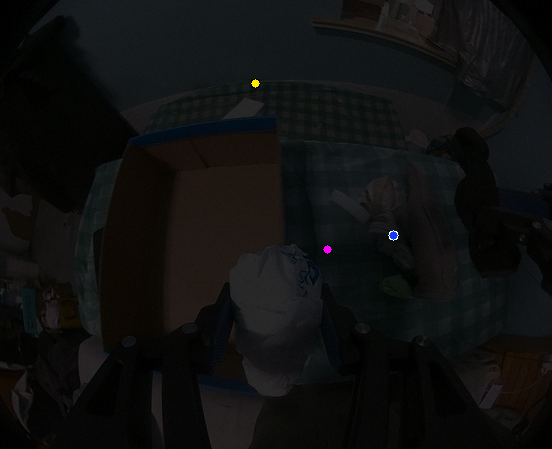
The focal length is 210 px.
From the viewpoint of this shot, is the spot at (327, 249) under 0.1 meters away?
Nope.
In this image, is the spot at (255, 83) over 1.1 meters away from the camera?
Nope.
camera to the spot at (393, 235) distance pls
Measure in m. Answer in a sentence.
Seen from the camera, the spot at (393, 235) lies at a depth of 0.259 meters.
